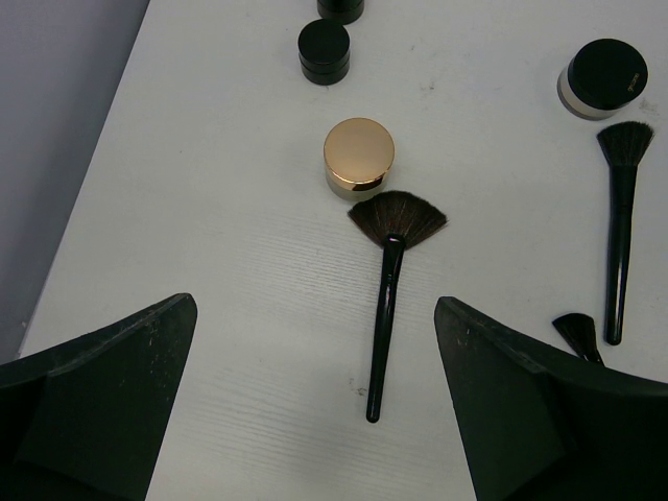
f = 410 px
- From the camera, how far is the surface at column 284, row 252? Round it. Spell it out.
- Thirty-five centimetres
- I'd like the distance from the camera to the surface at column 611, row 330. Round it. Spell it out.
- Thirty-two centimetres
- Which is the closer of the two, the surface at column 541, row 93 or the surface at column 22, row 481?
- The surface at column 22, row 481
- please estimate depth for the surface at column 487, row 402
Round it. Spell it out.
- Ten centimetres
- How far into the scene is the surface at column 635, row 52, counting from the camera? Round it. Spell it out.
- Thirty-four centimetres
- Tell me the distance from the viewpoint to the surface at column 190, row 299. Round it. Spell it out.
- Fifteen centimetres
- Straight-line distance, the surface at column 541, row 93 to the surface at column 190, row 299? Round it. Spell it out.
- Thirty-six centimetres
